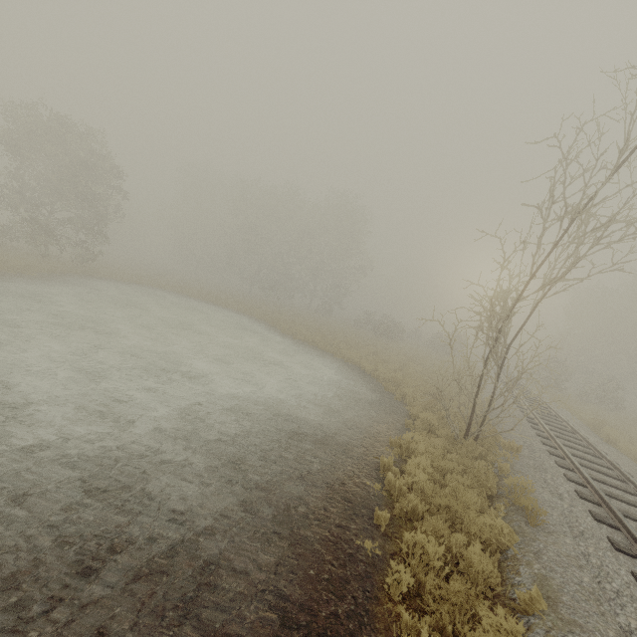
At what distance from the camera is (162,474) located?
5742mm

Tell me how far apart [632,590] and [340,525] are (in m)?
4.49

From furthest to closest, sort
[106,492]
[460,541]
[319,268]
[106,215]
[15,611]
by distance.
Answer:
[319,268] → [106,215] → [460,541] → [106,492] → [15,611]

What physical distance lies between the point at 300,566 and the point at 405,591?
1461 millimetres

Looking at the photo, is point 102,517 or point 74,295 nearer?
point 102,517

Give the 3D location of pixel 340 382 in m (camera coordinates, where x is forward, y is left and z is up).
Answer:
(15.00, -1.05, -3.02)

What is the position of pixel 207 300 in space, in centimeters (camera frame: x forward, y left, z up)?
(3123, 1088, 181)

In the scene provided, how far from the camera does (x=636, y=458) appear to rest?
14.2 m

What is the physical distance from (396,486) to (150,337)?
39.3 feet

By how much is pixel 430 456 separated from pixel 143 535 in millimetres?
6658

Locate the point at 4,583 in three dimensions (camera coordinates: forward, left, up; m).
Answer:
(3.44, 3.39, -2.86)

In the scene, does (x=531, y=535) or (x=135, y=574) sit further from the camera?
(x=531, y=535)

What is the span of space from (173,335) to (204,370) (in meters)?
4.80

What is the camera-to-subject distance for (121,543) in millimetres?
4230

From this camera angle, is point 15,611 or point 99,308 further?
point 99,308

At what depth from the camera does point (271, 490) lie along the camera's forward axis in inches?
239

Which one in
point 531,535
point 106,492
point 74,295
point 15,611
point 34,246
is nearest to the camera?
point 15,611

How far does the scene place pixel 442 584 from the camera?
4.49 m

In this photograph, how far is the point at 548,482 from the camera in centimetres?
835

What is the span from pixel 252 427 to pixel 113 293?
19.2 meters

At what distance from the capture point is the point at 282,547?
4816 millimetres
